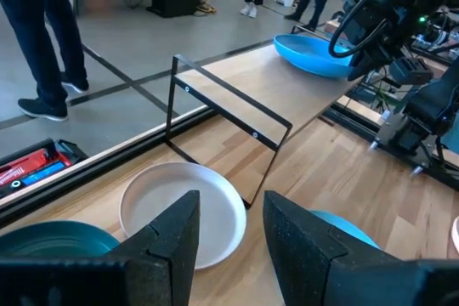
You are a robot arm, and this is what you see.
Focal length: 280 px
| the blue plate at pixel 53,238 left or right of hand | Left |
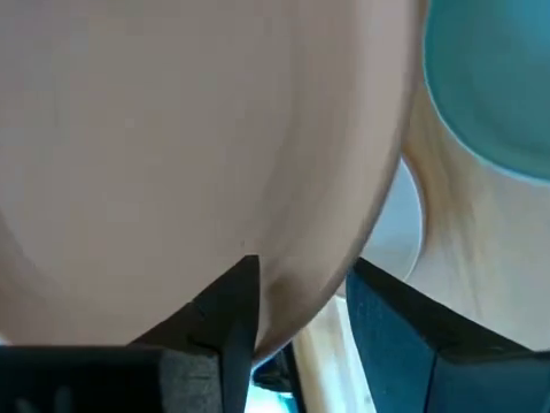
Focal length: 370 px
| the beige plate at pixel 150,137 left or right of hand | Left |
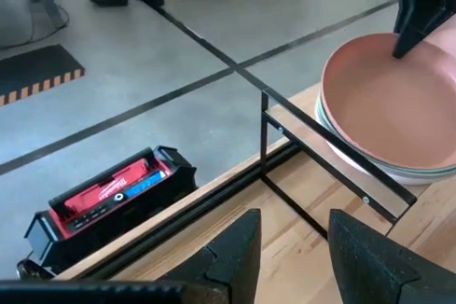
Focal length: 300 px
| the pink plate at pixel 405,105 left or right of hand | Right |
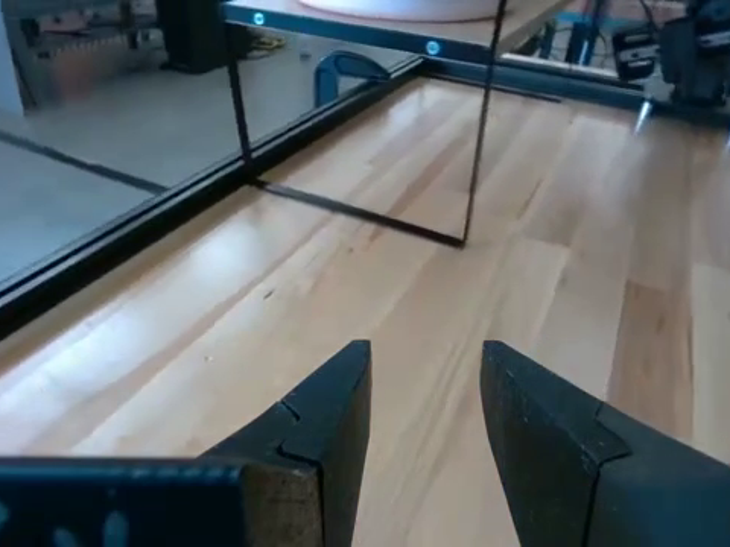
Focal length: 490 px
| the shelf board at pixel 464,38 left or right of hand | Right |
